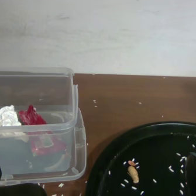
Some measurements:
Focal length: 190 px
(1) Should the jaws be shifted right to match up with the beige scrap at column 134, row 174? (Y/N)
Solution: Y.
(2) What's the approach distance from the fingertips to the beige scrap at column 134, row 174? Round it. Write numbers in words.
Solution: Five inches.
(3) The beige scrap at column 134, row 174: does the gripper go up or down in its camera picture to point straight at it?
Solution: Down.
